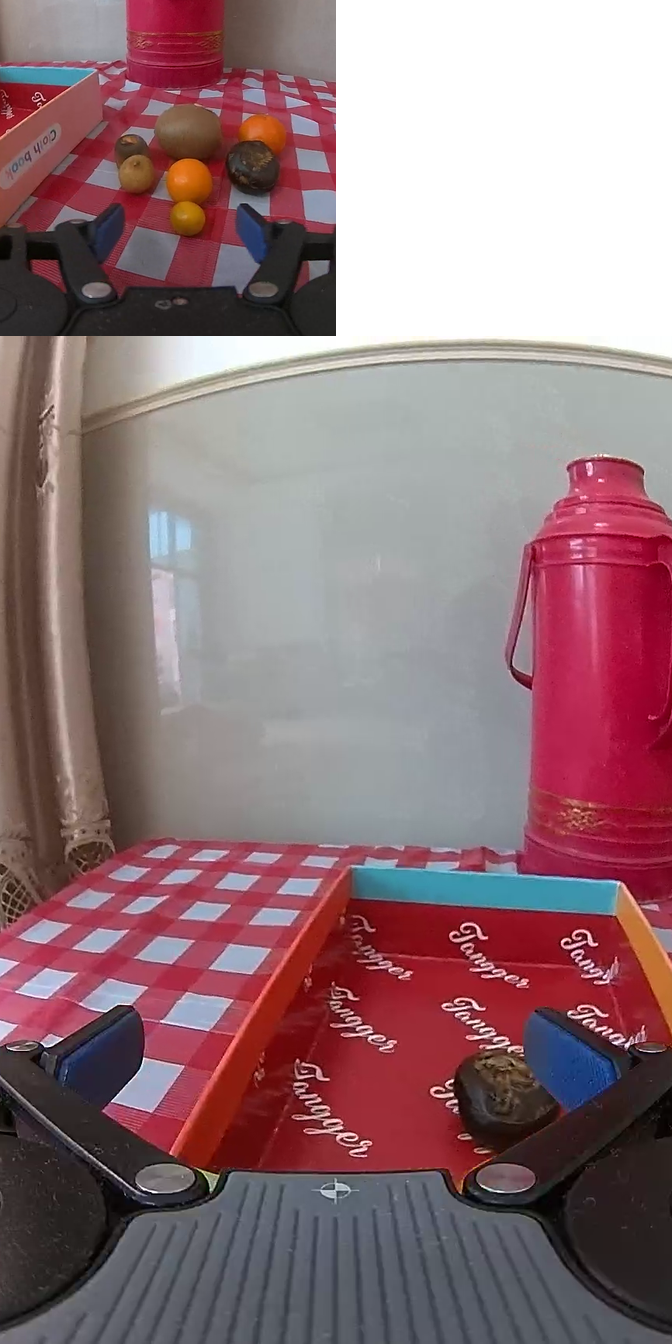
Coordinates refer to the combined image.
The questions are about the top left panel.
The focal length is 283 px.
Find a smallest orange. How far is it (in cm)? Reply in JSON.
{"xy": [187, 218], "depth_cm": 16.3}
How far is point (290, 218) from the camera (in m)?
0.18
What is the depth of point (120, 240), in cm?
16.4
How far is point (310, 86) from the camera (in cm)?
40.3
